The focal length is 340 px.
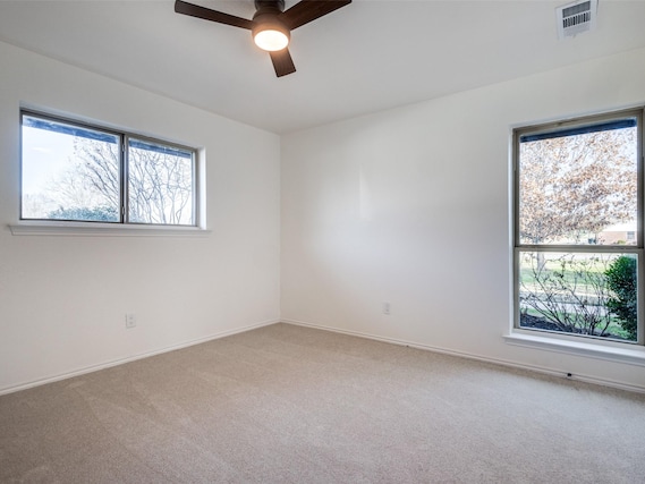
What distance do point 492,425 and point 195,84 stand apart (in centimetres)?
350

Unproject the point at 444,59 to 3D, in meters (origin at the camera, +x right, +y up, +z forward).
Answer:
(0.96, 1.42, 2.58)

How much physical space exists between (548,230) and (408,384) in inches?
70.1

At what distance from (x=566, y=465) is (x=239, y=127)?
414 cm

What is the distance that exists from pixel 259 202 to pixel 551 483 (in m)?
3.76

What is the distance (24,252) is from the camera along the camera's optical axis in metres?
2.58

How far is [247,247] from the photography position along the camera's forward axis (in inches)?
165

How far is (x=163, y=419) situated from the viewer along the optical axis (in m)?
2.08

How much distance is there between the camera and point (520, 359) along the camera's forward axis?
282 centimetres

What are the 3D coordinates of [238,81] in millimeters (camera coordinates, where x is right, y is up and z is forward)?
(-737, 1425, 3003)

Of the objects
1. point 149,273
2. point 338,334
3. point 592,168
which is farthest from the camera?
point 338,334

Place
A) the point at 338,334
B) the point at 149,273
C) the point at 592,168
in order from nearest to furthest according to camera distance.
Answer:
the point at 592,168 < the point at 149,273 < the point at 338,334

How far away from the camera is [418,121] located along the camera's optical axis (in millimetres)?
3389

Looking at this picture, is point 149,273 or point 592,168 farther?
point 149,273

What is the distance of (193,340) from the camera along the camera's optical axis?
3603 mm

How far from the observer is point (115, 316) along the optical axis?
3.04 metres

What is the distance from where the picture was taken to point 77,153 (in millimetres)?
2927

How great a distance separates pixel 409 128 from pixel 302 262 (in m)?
2.08

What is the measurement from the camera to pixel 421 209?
3.38 meters

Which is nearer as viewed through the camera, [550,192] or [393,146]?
[550,192]

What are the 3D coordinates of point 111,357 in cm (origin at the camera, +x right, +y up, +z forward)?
(-183, -101, 301)

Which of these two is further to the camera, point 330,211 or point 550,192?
point 330,211

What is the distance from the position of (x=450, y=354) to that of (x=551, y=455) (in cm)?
151
